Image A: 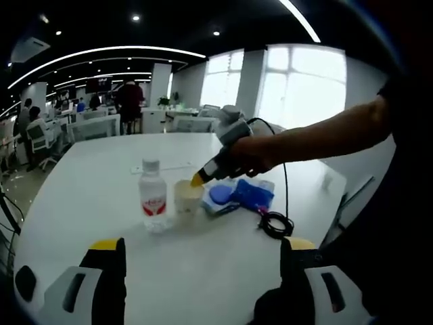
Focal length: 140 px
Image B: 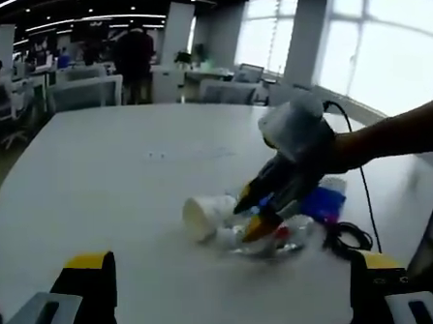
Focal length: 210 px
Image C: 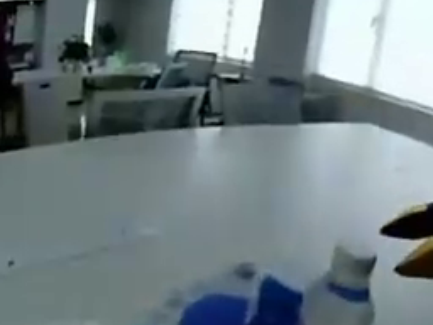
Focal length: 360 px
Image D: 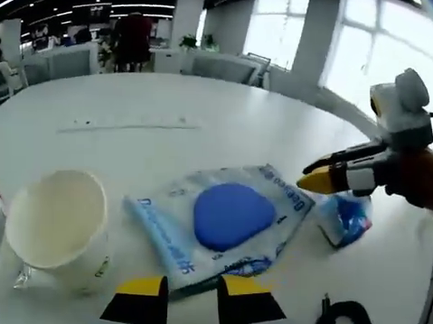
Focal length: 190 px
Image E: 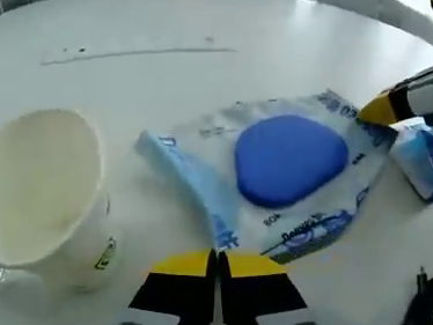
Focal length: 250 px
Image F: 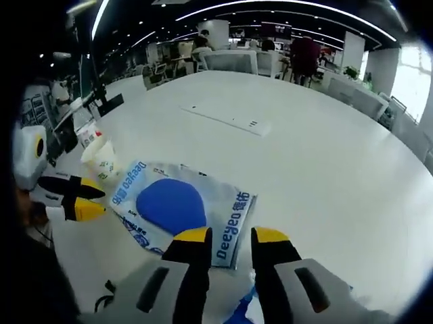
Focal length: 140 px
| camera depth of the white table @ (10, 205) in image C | 24.6 in |
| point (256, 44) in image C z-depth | 126.1 in |
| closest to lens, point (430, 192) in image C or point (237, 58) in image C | point (430, 192) in image C |
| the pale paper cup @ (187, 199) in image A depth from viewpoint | 12.2 in |
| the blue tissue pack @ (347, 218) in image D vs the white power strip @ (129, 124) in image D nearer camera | the blue tissue pack |
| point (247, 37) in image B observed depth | 151.3 in |
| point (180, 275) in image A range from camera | 8.6 in |
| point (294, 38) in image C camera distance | 111.7 in |
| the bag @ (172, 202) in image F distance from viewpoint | 7.4 in |
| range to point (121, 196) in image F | 7.4 in |
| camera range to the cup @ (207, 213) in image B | 12.7 in |
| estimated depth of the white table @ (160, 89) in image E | 9.9 in |
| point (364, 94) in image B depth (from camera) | 73.6 in |
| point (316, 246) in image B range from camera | 12.8 in |
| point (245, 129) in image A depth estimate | 10.4 in |
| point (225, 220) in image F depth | 6.9 in |
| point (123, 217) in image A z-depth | 12.2 in |
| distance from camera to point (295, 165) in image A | 30.5 in |
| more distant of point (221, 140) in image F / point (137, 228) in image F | point (221, 140) in image F |
